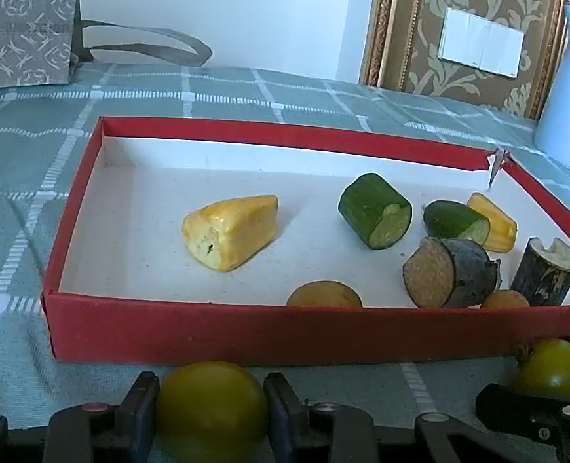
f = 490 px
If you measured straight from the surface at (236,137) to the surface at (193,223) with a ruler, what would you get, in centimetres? About 11.7 cm, straight-line.
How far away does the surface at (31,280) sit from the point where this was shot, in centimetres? 20.0 cm or so.
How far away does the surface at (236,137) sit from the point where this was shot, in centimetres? The depth is 32.7 cm.
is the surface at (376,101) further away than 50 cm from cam yes
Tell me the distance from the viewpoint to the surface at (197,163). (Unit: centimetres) 32.3 cm.
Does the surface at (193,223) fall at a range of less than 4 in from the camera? no
